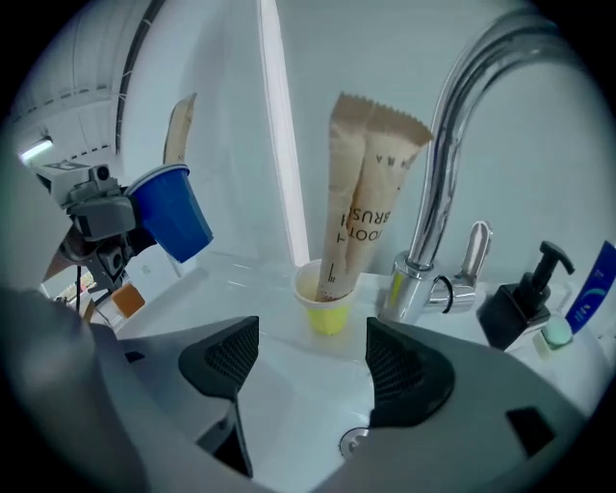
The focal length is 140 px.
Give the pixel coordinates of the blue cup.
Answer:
(173, 217)

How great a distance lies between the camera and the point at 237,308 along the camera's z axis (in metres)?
0.241

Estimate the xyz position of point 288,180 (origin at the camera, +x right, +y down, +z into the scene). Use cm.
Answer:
(-5.2, -16.2, 34.6)

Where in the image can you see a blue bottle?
[593, 290]

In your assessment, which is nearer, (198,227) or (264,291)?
(198,227)

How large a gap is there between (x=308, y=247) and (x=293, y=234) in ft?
0.216

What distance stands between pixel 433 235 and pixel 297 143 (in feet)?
1.117

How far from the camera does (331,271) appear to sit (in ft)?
0.330

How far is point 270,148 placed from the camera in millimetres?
293

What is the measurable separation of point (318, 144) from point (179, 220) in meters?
0.314

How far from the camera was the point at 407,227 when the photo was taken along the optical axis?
0.958ft

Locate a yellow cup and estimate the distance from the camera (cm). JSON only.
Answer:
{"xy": [325, 306], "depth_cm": 12.7}

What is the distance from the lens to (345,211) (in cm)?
7.2

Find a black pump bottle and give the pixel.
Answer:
(524, 302)

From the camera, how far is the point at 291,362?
0.520 ft

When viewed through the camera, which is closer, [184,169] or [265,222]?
[184,169]

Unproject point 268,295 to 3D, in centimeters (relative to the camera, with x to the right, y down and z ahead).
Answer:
(-7.4, 9.2, 25.3)

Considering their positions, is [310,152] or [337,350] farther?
[310,152]

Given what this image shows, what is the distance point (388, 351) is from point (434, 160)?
0.432ft

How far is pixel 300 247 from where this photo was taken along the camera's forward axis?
0.422 m

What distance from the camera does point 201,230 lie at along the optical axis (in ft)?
0.396

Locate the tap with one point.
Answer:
(453,144)
